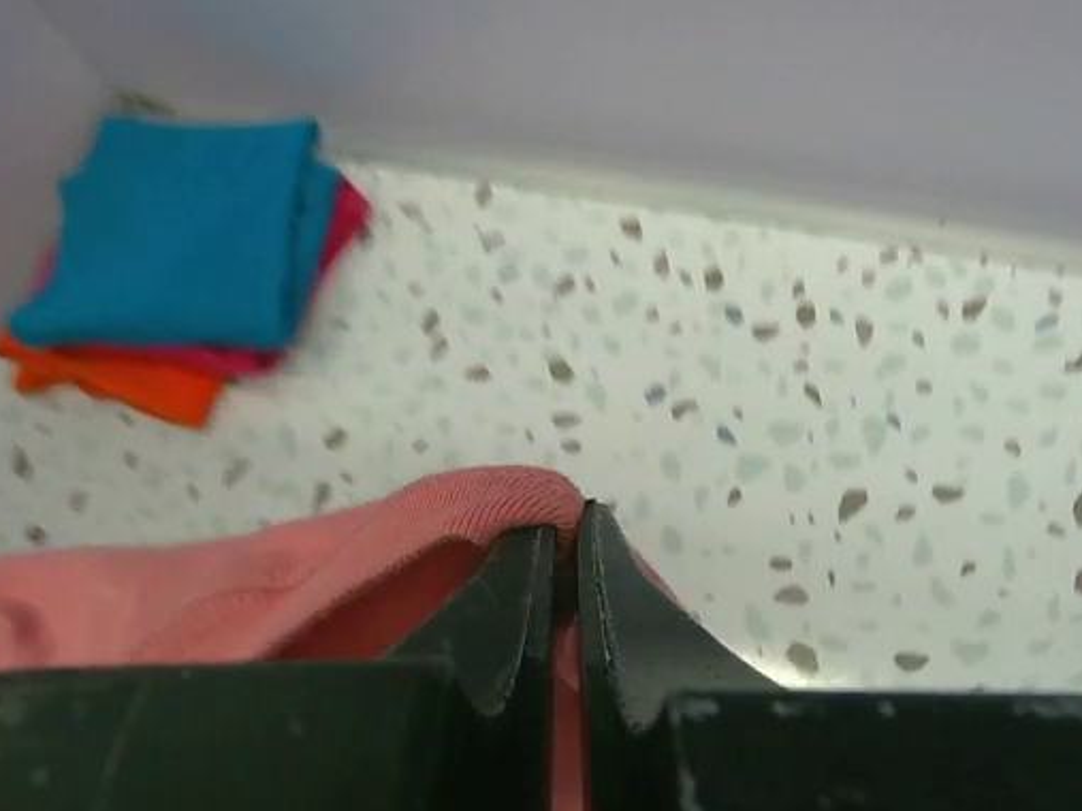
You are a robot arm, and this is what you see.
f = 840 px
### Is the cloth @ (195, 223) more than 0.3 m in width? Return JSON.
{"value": false}

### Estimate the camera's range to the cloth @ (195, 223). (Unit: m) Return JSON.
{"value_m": 0.630}

